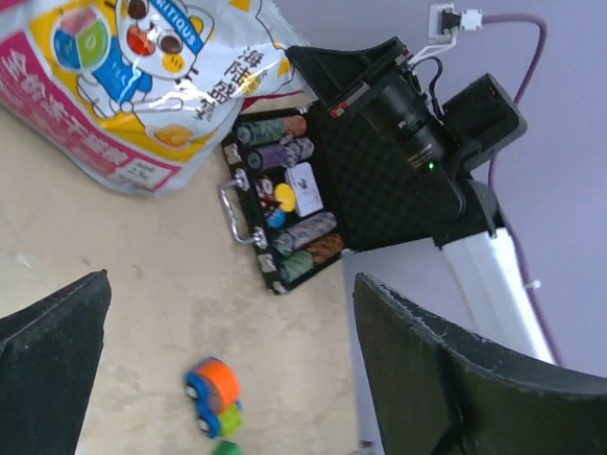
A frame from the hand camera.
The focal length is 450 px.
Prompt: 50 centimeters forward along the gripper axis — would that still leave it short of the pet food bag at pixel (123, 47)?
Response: no

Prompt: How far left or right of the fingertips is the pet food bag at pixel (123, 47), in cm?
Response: left: 11.8 centimeters

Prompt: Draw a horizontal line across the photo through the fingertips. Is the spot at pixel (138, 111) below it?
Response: no

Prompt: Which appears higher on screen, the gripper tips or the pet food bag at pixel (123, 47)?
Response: the pet food bag at pixel (123, 47)

